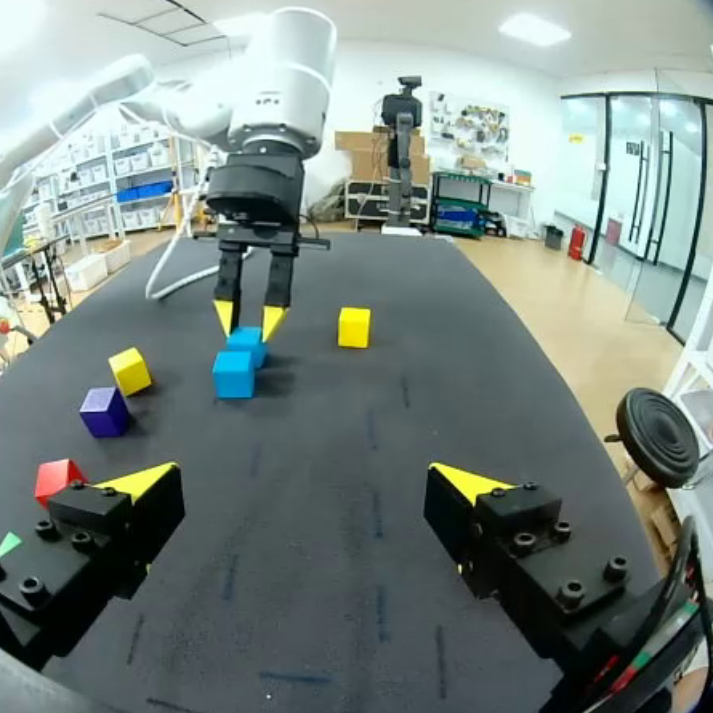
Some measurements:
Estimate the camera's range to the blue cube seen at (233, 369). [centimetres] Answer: about 27.1 centimetres
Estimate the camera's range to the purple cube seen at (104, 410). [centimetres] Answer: about 22.4 centimetres
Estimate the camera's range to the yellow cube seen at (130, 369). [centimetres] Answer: about 27.7 centimetres
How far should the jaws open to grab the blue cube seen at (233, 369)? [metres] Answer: about 0.034 metres
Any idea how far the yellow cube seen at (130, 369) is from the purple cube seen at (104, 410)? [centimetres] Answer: about 6.1 centimetres
